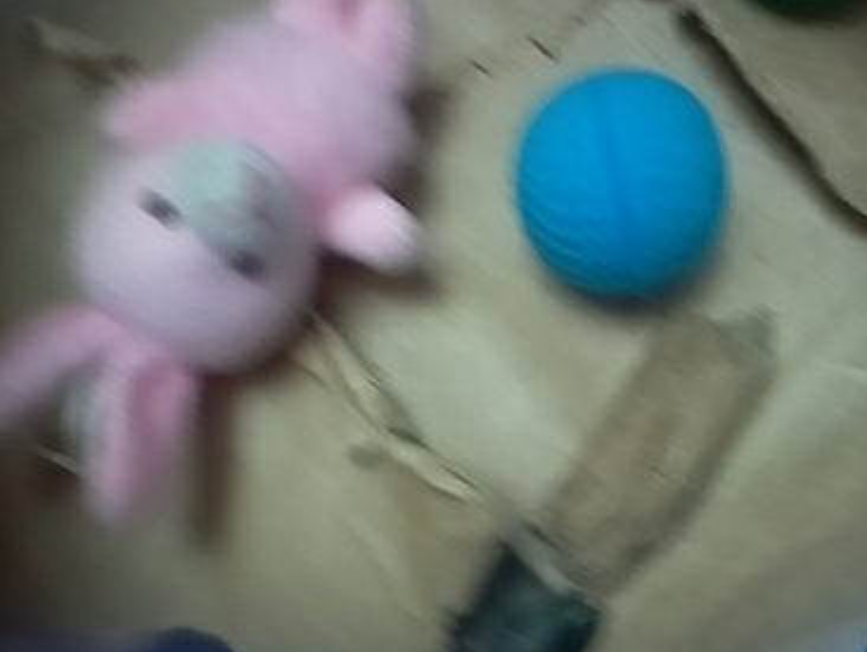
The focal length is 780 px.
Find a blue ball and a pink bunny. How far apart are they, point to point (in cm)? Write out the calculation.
Blue ball: at (619, 167), depth ≈ 13.0 cm
Pink bunny: at (254, 155), depth ≈ 11.9 cm
Gap in the image plane ≈ 5.7 cm
Depth gap = 13.0 - 11.9 = 1.1 cm
Straight-line distance = √(gap in the image plane² + depth gap²) = √(5.7² + 1.1²) = 5.8 cm
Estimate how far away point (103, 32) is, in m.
0.16
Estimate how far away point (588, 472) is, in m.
0.15
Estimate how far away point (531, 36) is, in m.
0.17
